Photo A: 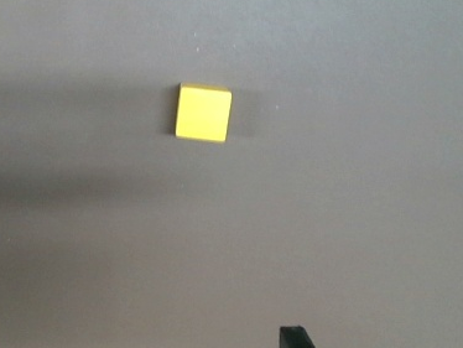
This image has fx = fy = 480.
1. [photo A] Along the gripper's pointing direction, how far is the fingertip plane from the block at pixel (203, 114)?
Around 31.7 cm forward.
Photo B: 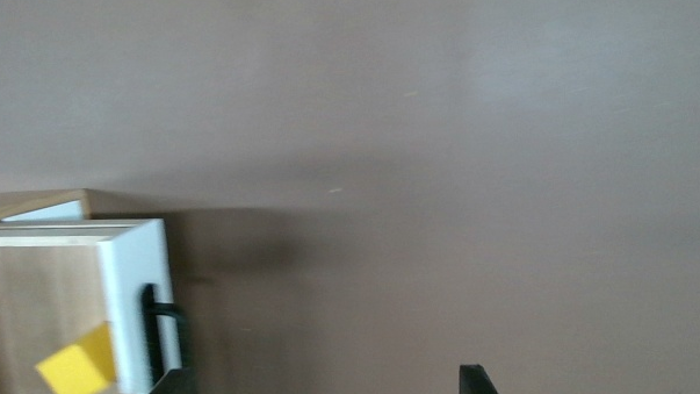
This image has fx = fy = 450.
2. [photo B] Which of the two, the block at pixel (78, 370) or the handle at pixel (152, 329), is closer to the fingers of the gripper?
It's the handle.
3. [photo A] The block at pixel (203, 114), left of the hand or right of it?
Right!
